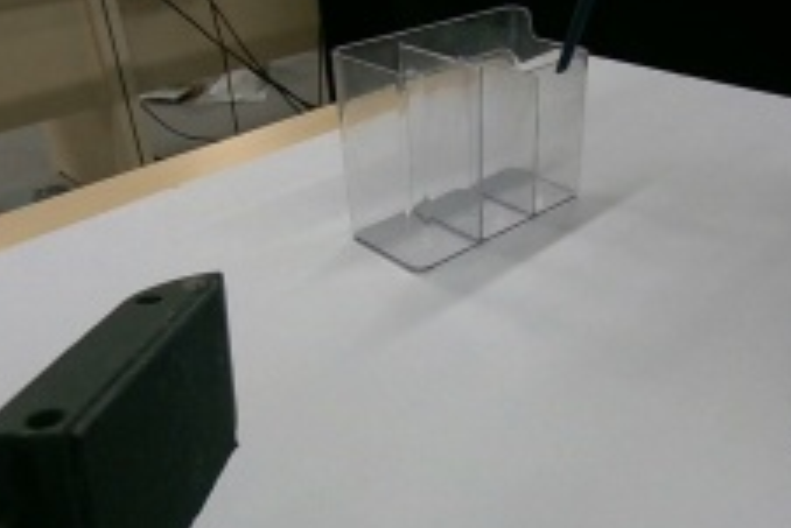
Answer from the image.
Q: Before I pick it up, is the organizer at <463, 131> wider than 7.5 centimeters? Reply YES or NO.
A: YES
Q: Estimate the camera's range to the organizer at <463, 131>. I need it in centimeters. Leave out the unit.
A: 35.5
